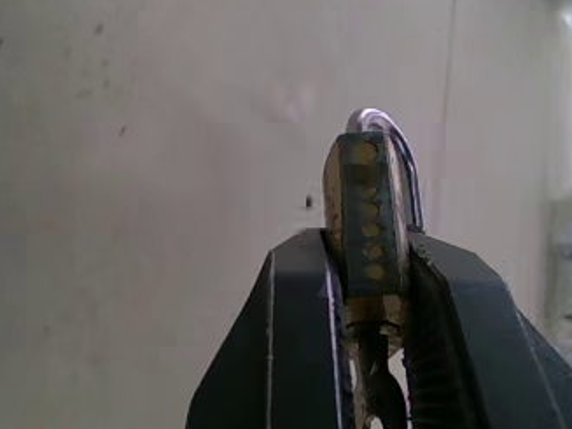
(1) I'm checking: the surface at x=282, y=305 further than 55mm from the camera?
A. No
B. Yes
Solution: B
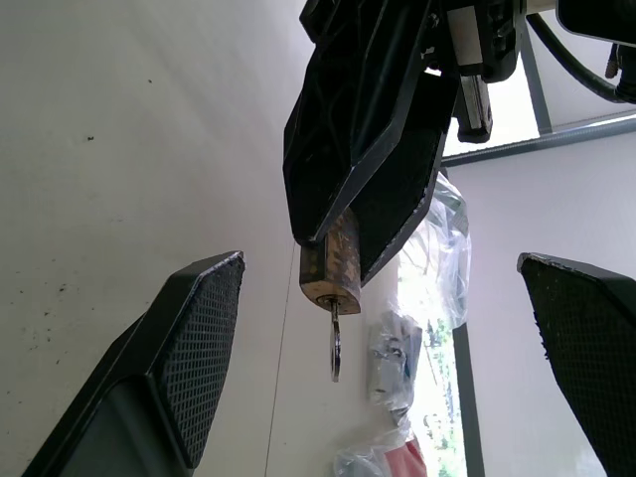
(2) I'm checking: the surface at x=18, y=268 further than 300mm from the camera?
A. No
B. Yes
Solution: A
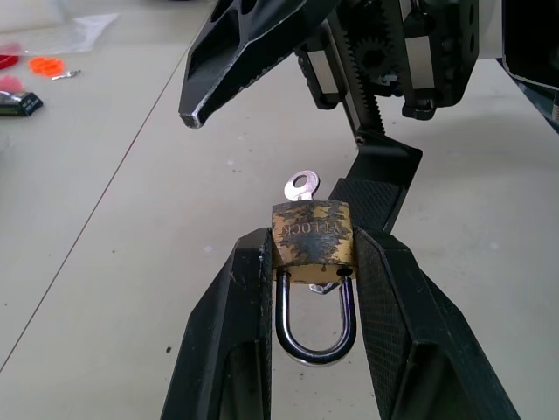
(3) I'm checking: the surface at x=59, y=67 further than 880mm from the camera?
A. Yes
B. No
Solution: B
